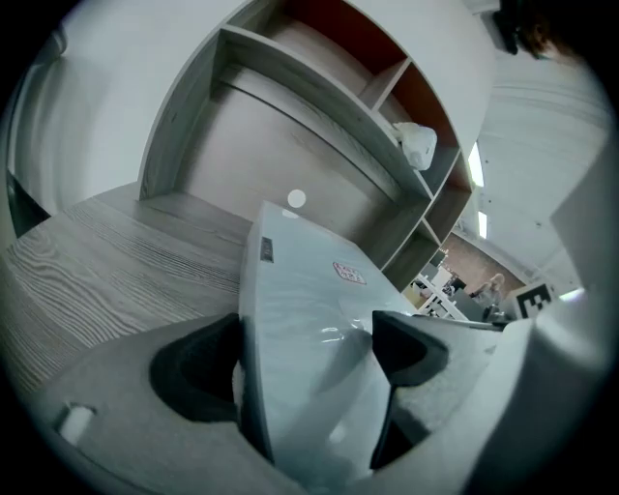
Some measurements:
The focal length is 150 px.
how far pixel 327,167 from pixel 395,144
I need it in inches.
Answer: 6.9 inches.
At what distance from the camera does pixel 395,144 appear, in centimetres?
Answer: 24.0 centimetres.
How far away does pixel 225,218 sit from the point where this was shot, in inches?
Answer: 12.8 inches.
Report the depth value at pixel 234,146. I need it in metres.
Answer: 0.276 metres.
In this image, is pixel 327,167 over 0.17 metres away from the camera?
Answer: Yep.
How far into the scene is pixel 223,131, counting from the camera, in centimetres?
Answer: 25.1 centimetres.
